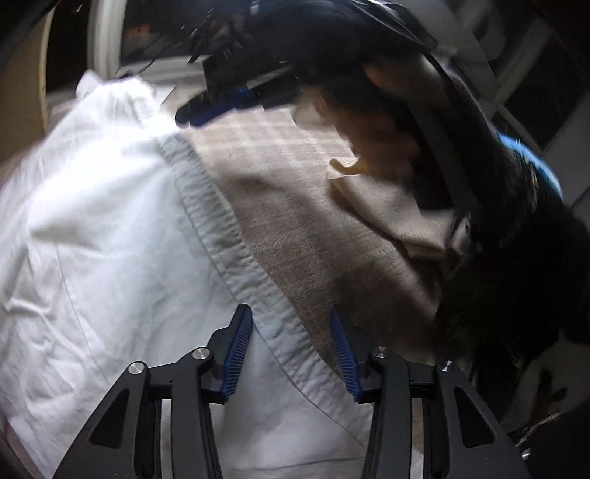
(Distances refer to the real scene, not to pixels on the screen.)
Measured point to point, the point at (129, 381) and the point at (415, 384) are four inches apart.
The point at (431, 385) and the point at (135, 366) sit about five inches from each other.
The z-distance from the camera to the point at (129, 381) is two inches.
